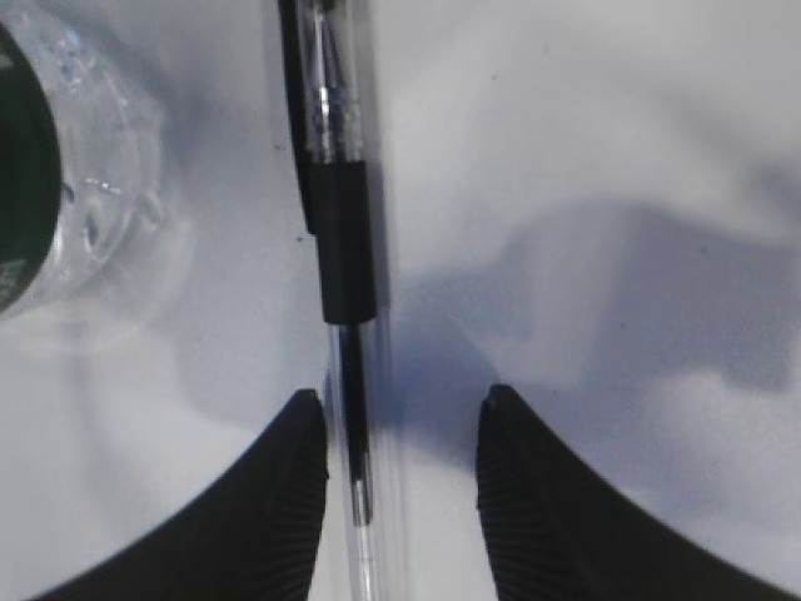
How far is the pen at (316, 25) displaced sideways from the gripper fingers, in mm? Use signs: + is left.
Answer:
13
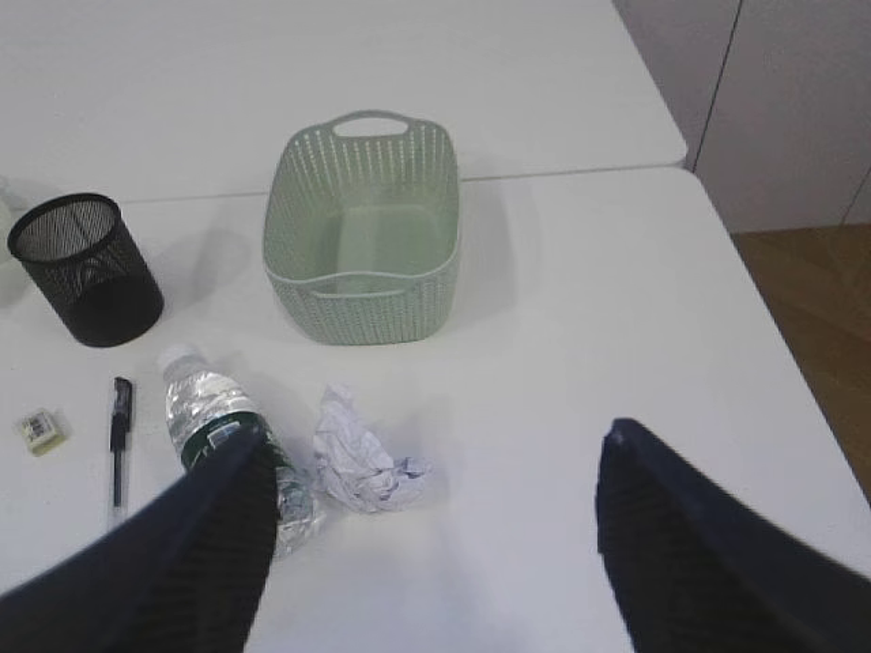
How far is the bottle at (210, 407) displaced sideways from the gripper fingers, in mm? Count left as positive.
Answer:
145
